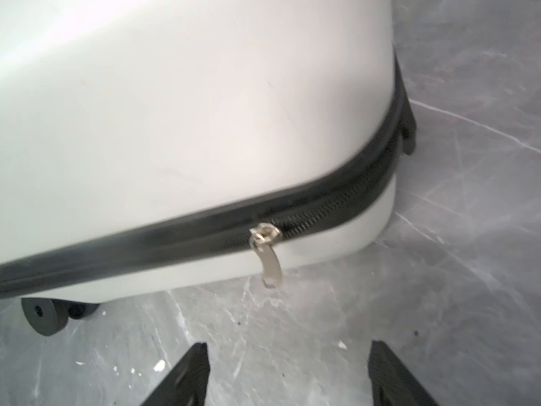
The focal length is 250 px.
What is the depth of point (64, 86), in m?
0.068
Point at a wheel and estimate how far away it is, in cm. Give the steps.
Position in the image: (44, 312)
Opposite edges: (25, 316), (67, 317)
Size in the image = sqrt((67 - 25)^2 + (317 - 316)^2) = 42 px
True size ≈ 4.5 cm
Depth = focal length * true size / size in the image = 250 * 4.5 / 42 = 26.8 cm
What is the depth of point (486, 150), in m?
0.193
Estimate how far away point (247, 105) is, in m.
0.073
